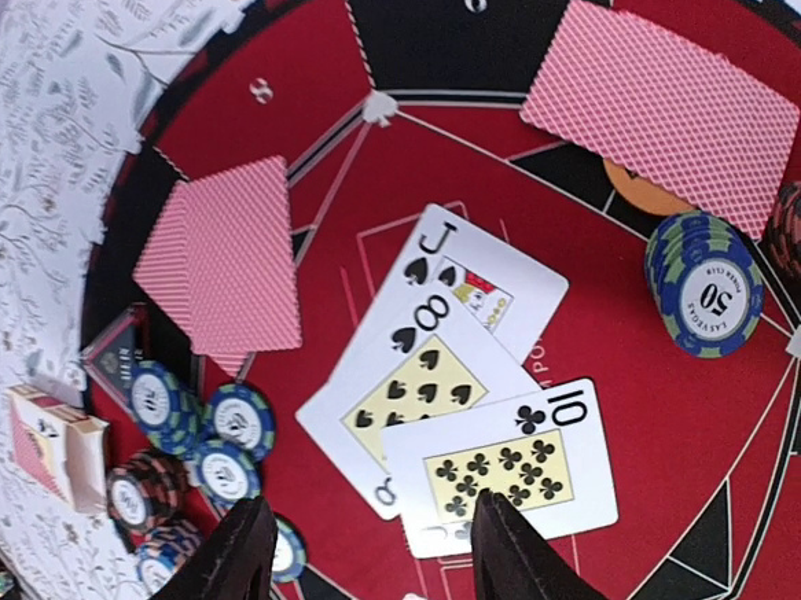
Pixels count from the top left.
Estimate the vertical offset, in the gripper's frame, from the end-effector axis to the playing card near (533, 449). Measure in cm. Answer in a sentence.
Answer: For the arm to point straight at the playing card near (533, 449), its up/down shift in the gripper's own frame is 4 cm down.
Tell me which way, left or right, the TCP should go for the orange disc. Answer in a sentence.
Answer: Measured against the claw, the orange disc lies right.
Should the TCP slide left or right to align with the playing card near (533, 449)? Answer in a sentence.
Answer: For alignment with the playing card near (533, 449), the direction of travel is right.
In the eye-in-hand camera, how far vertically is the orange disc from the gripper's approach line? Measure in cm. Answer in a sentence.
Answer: In the wrist camera image, the vertical offset of the orange disc from the gripper's pointing line is 5 cm up.
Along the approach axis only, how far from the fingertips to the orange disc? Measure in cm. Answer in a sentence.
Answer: The approach-axis offset between the TCP and the orange disc is 8 cm.
